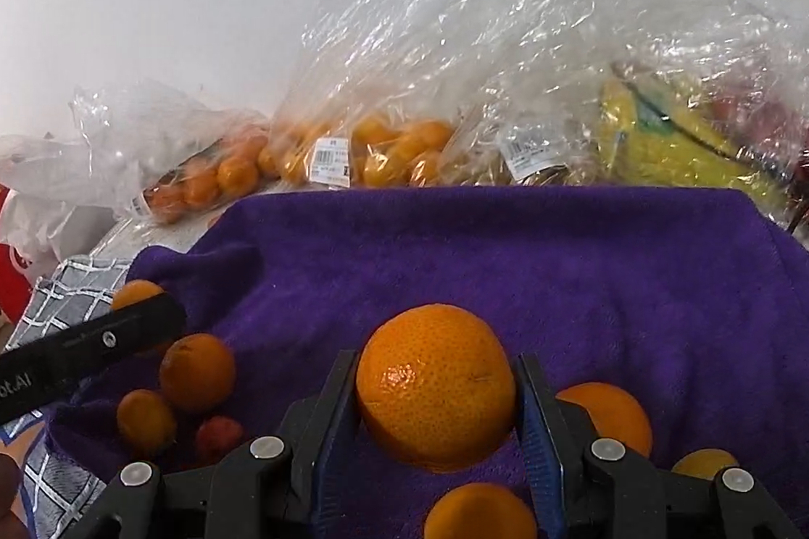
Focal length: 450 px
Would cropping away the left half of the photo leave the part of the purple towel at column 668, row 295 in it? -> Yes
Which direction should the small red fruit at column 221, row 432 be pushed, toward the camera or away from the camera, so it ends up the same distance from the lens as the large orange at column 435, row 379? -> Toward the camera
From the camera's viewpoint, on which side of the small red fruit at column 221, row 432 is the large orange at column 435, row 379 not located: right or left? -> Left
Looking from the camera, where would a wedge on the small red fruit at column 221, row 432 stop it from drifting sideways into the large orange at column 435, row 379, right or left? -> Right
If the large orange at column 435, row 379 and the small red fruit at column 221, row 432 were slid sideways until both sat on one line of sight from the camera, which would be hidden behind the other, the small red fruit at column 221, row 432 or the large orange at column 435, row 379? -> The small red fruit
